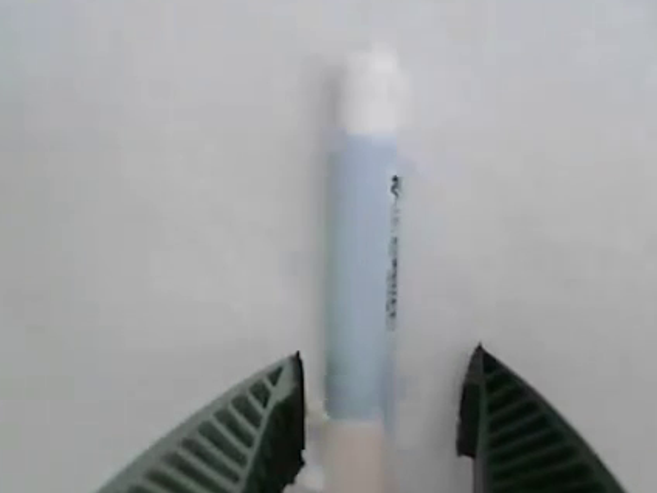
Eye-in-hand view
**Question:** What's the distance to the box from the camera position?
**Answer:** I can't spot any box.

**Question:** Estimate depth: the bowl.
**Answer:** This image doesn't seem to have a bowl in it.

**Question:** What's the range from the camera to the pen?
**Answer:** 14.5 centimetres

